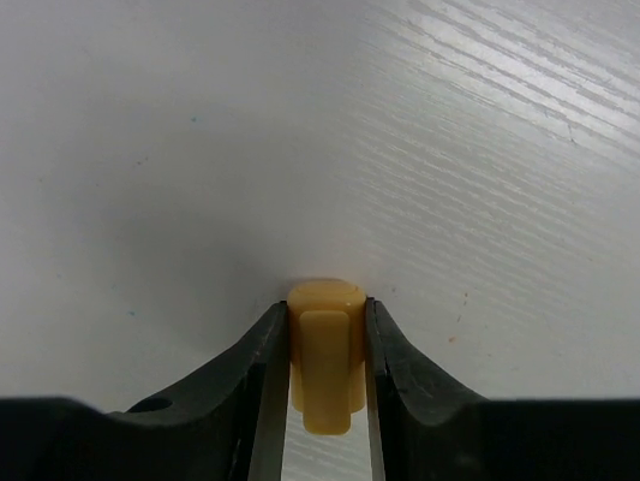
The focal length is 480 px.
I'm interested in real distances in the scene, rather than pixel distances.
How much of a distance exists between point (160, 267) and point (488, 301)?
0.343 ft

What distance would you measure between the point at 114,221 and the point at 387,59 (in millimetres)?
94

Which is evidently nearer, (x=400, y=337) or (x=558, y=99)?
(x=400, y=337)

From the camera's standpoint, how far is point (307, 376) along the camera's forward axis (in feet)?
0.46

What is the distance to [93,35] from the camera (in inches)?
5.30

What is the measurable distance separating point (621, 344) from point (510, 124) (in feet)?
0.28

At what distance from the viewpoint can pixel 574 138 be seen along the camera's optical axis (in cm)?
13.8

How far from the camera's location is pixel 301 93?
0.14 m

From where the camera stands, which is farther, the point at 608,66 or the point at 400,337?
the point at 608,66

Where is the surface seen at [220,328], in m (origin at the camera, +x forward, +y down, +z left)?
(0.155, 0.029, 0.032)

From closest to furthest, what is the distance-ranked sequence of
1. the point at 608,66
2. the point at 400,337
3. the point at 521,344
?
the point at 400,337
the point at 608,66
the point at 521,344

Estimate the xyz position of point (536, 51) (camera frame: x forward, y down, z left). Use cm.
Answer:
(13.2, -5.4, -6.2)

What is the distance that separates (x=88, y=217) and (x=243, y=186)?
4.8 cm

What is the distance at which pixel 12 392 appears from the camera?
0.16 metres

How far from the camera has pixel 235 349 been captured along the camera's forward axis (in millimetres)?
105

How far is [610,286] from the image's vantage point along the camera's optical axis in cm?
14.8

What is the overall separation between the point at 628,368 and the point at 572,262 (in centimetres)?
4.6

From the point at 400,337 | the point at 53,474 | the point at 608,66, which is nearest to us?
the point at 53,474

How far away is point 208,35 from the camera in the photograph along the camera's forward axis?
0.439ft

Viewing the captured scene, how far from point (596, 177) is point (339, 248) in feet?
0.27

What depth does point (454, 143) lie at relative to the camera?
5.47 inches

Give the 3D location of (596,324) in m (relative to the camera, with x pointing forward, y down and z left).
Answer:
(0.152, 0.028, -0.092)
